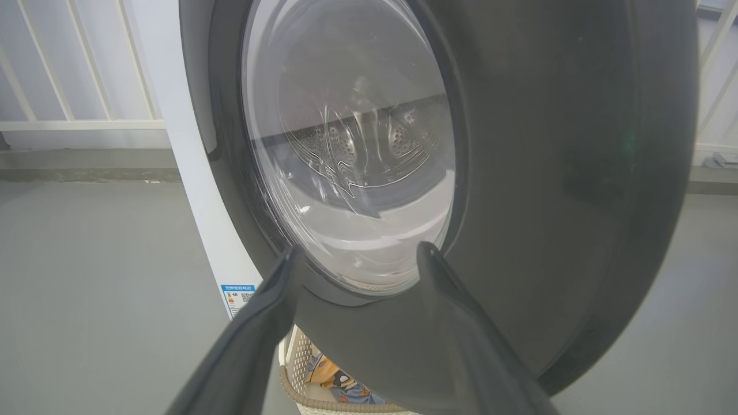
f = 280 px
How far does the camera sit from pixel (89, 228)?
Around 34.6in.
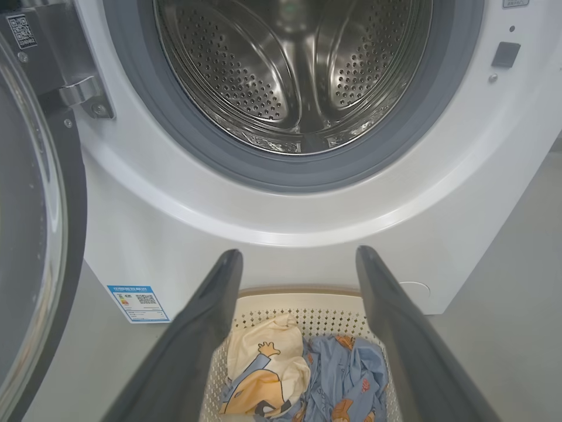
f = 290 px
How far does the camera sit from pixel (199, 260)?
Around 16.0in.
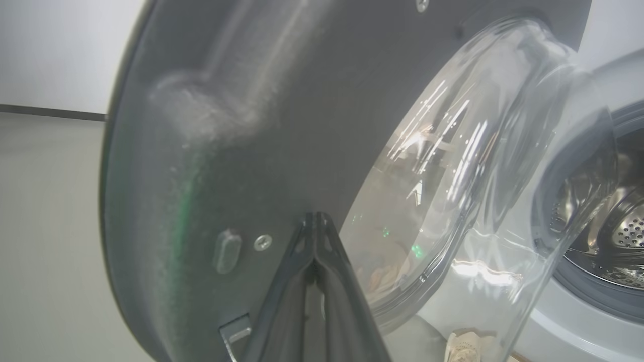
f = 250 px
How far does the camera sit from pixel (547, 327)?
Around 16.2in.
